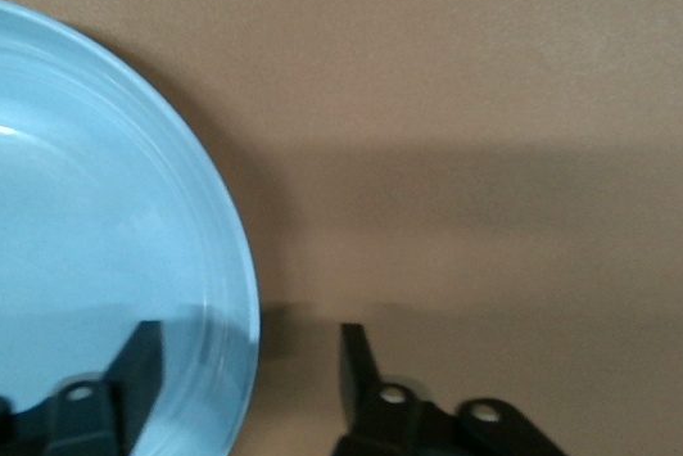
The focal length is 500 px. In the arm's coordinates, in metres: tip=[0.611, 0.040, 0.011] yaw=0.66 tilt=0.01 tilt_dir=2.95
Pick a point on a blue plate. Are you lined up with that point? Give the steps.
Blue plate: at (54, 211)
Spot straight below the gripper: (254, 348)
Gap right in the image: about -0.067 m
Gap up in the image: about 0.046 m
Image right, in the arm's axes = (cos(yaw), sin(yaw)) = (cos(0.66), sin(0.66)) = (0.790, 0.613)
Image up, in the arm's axes = (-sin(yaw), cos(yaw)) = (-0.613, 0.790)
Move = gap right * image right + gap up * image up = -0.067 * (0.790, 0.613) + 0.046 * (-0.613, 0.790) = (-0.081, -0.005) m
Target = tip + move = (0.611, 0.040) + (-0.081, -0.005) = (0.530, 0.035) m
Length of the move = sqrt((-0.081)^2 + (-0.005)^2) = 0.081 m
Lined up (within 0.02 m)? 0.081 >= 0.02, so no
